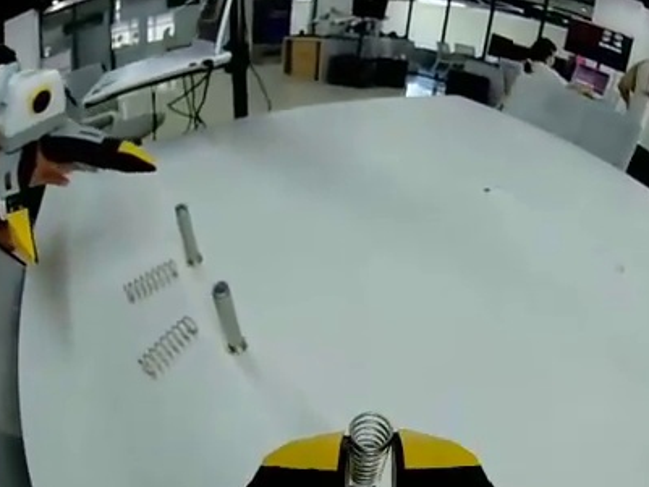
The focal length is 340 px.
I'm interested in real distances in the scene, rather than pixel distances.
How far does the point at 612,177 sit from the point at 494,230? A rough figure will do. 23 inches.
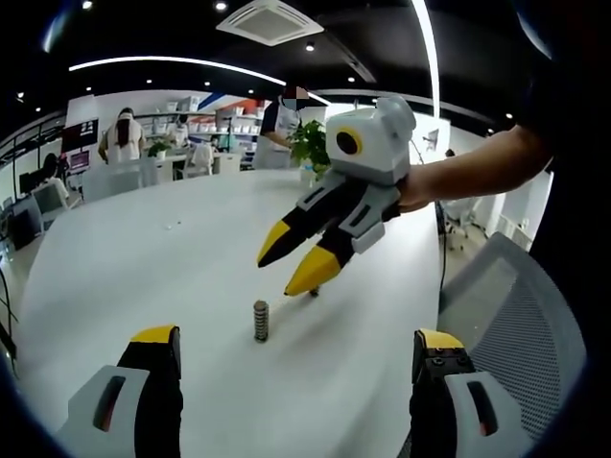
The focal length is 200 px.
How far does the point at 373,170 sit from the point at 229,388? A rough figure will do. 10 inches.
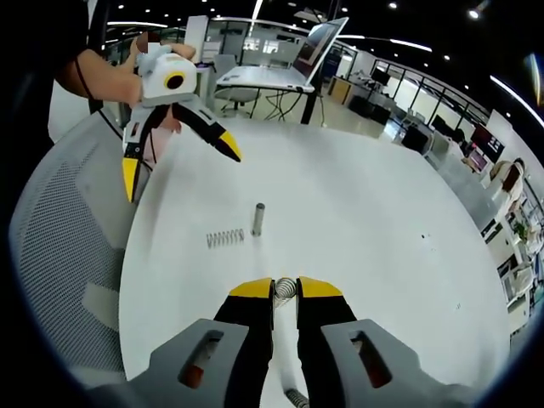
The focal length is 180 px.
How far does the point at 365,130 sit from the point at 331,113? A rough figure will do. 32 inches.
